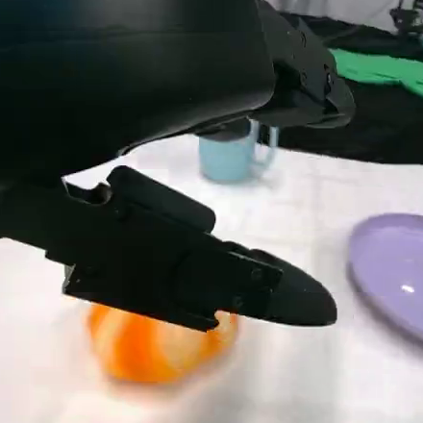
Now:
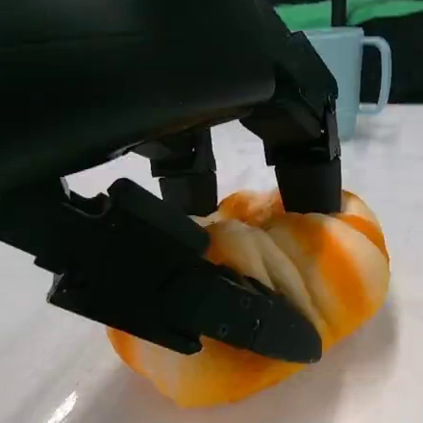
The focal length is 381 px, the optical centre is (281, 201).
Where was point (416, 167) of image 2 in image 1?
[286, 210]
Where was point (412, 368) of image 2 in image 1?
[264, 336]
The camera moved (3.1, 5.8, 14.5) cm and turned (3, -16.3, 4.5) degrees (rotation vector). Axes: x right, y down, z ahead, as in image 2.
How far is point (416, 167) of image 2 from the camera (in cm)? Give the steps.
Same point in image 1: (286, 210)
Lens distortion: small
Corrected for the turn = (286, 210) rotated by (-3, 16.3, -4.5) degrees = (399, 226)
Shift in y = 226 - 167 = 59 px
Pixels from centre = 226 - 201 = 25 px
Depth = (focal length × move down - pixels from centre × move ahead) / shift = (381 × 5.8 - 25 × 14.5) / 59 = (2209.8 - 362.5) / 59 = 1847.3 / 59 = 31.3 cm
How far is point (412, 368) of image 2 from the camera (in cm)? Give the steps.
Same point in image 1: (264, 336)
Lens distortion: small
Corrected for the turn = (264, 336) rotated by (-3, 16.3, -4.5) degrees = (387, 360)
Shift in x = 387 - 412 = -25 px
Pixels from centre = 387 - 281 = 106 px
Depth = (focal length × move right - pixels from centre × move ahead) / shift = (381 × 3.1 - 106 × 14.5) / (-25) = (1181.1 - 1537) / (-25) = -355.9 / (-25) = 14.2 cm
